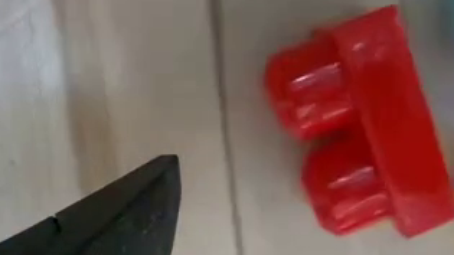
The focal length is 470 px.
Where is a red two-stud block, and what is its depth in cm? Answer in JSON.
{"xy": [343, 90], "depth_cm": 12.7}
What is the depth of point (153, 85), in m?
0.14
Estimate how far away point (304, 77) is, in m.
0.13
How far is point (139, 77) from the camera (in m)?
0.14
